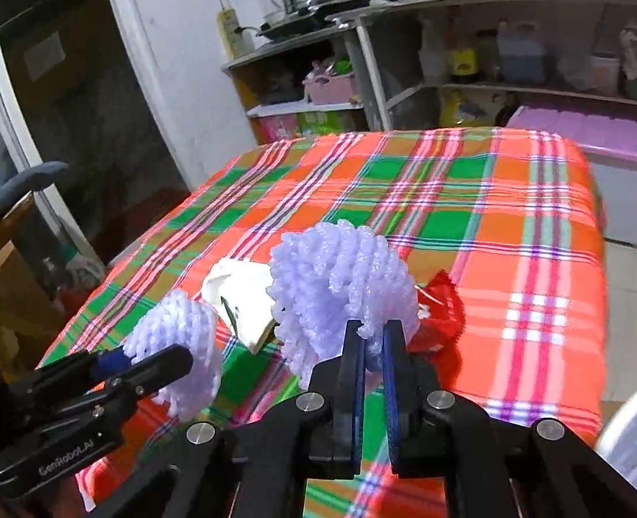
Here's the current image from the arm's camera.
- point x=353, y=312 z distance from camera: 112 mm
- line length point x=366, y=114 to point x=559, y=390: 1044 mm
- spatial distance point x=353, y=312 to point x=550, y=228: 238 mm
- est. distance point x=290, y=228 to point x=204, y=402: 232 mm
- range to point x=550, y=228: 254 mm
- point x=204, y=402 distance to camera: 197 mm
